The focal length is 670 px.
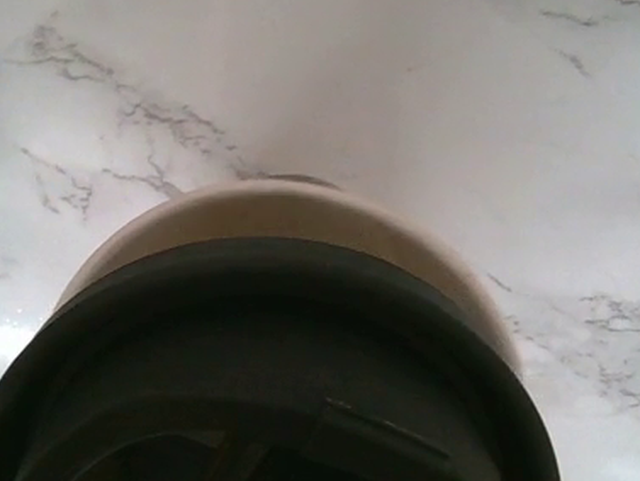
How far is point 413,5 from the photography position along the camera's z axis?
0.205 metres

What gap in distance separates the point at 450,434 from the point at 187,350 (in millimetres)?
33

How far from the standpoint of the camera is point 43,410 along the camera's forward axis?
8.8 centimetres

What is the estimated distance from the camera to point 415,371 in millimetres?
85

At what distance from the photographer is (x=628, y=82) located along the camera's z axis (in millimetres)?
212

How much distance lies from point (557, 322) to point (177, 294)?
0.175m

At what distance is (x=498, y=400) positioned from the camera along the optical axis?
0.092m

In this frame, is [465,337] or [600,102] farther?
[600,102]

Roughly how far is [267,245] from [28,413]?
0.134 feet

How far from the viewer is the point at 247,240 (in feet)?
0.291

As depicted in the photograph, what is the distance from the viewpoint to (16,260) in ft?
0.722

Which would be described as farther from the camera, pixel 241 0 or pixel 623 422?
pixel 623 422

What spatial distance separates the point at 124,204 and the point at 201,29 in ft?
0.200

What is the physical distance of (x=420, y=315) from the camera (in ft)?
0.284

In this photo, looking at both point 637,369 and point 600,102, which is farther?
point 637,369

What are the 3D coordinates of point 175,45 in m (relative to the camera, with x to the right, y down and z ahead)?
(-0.045, -0.060, 0.206)

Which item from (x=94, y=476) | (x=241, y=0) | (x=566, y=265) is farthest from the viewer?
(x=566, y=265)

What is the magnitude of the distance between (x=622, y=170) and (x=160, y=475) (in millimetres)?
186

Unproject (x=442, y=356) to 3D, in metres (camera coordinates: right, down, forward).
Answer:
(0.016, 0.015, 0.090)

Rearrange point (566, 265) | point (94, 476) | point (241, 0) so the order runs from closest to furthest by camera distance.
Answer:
point (94, 476)
point (241, 0)
point (566, 265)

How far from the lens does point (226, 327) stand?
0.082 m

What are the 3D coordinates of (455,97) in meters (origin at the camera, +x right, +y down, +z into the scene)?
(0.041, -0.043, 0.211)

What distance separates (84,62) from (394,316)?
160 millimetres
